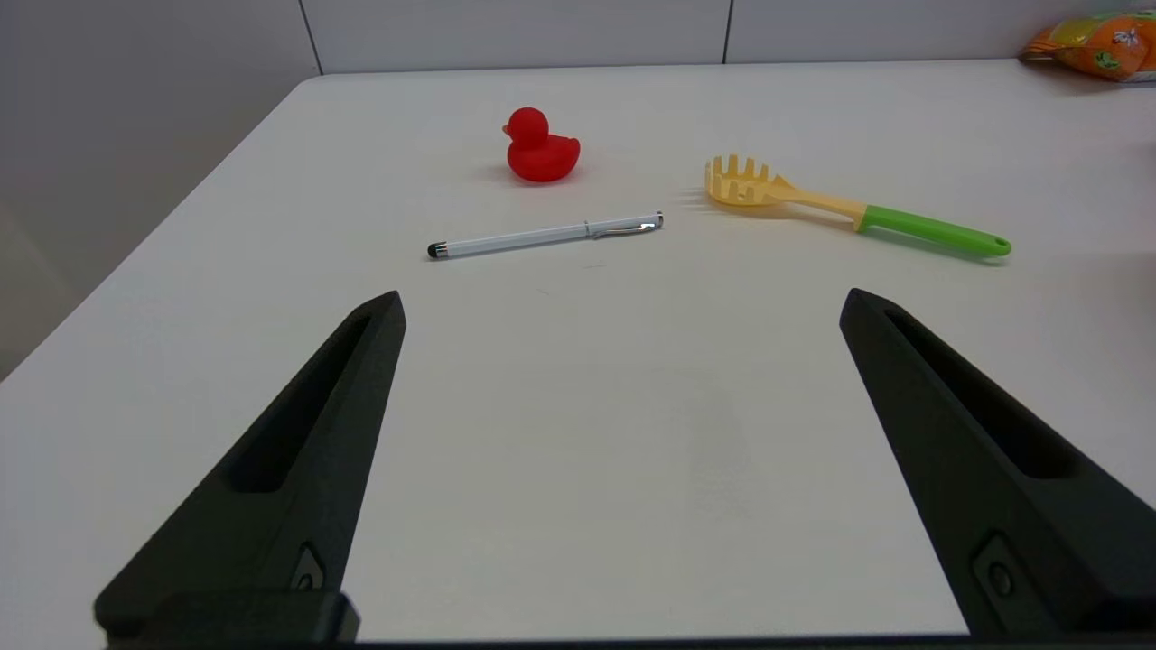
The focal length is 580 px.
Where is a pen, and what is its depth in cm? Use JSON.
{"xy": [546, 236], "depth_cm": 34.2}
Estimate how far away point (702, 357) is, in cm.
27.0
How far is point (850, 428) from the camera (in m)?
0.237
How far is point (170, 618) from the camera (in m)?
0.057
